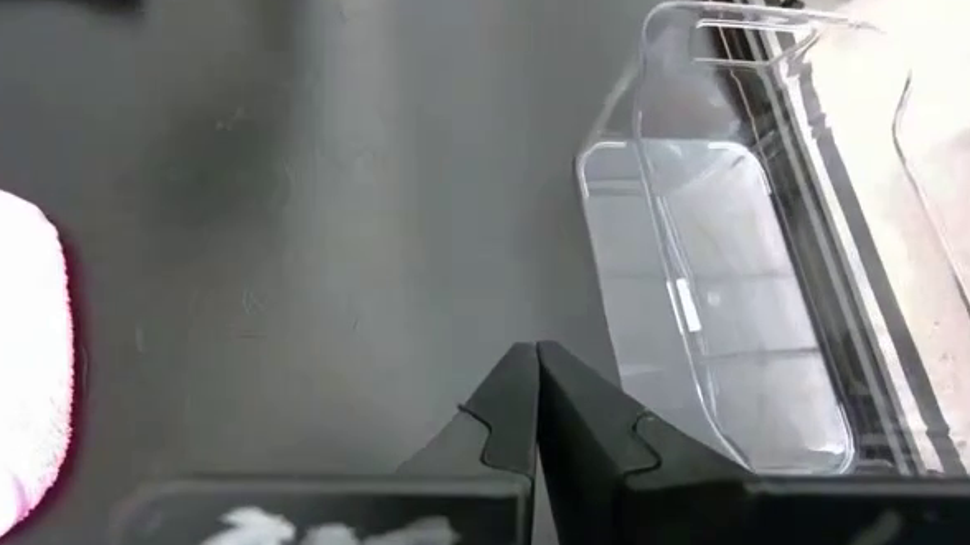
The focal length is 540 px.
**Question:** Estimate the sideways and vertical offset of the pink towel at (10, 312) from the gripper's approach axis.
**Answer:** 228 mm to the left, 48 mm down

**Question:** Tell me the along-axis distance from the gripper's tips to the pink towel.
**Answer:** about 126 mm

